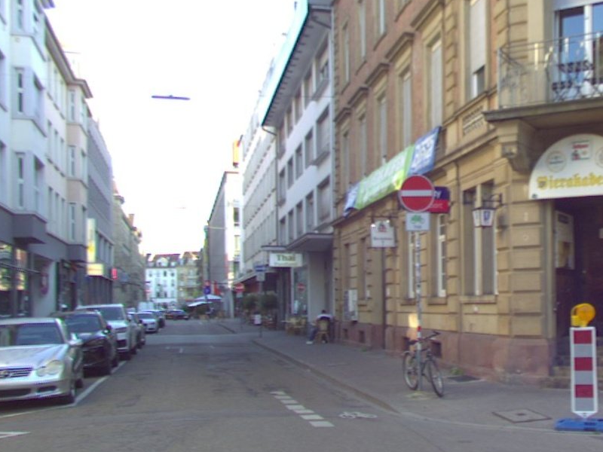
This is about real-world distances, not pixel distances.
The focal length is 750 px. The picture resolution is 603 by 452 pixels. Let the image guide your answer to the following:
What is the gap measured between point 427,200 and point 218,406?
4.64 metres

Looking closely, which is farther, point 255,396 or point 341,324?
point 341,324

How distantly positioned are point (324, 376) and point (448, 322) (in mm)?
3170

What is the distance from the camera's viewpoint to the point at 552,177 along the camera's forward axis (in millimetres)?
12187

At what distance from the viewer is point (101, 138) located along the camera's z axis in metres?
68.7

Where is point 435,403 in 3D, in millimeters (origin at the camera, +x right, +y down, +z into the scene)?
(2104, 2712, 11510)

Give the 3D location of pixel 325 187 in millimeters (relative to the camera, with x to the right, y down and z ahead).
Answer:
(1117, -1541, 31899)

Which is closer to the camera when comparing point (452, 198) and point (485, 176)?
point (485, 176)

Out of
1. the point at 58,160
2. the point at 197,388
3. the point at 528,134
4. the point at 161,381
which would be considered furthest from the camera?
the point at 58,160

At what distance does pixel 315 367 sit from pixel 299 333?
52.7 feet

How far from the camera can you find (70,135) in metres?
47.7

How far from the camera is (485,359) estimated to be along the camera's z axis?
13755 mm

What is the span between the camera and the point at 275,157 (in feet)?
157

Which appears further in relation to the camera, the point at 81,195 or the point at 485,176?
the point at 81,195

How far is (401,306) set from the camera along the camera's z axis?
1988cm

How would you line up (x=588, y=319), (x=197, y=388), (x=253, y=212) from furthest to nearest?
(x=253, y=212)
(x=197, y=388)
(x=588, y=319)

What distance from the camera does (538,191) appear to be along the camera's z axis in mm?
12331

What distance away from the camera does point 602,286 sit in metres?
13.4

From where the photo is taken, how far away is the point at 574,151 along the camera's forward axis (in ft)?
39.4

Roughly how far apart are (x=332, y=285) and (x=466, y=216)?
13739 mm

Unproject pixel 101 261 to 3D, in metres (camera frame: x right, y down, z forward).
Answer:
(-16.59, 3.01, 67.70)

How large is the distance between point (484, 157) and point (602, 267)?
119 inches

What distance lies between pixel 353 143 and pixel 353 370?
10.1 m
